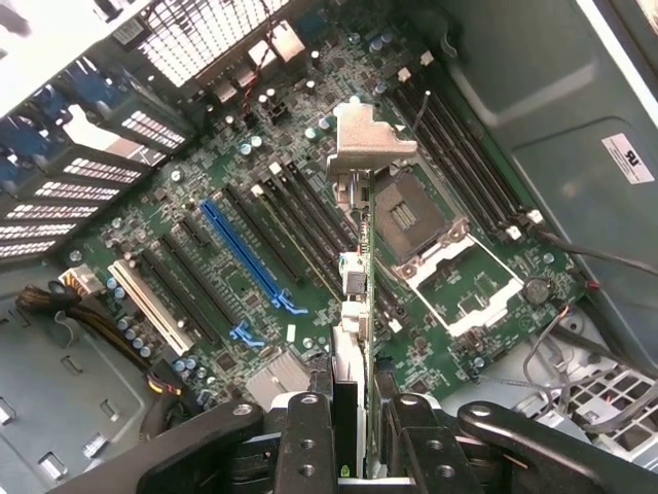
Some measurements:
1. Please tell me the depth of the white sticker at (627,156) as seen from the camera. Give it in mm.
212
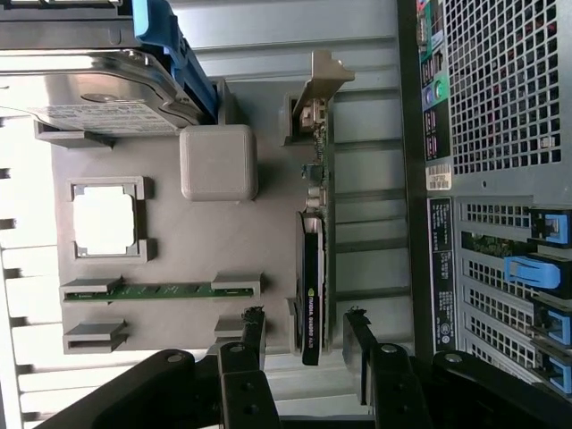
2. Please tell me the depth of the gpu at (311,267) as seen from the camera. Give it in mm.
202
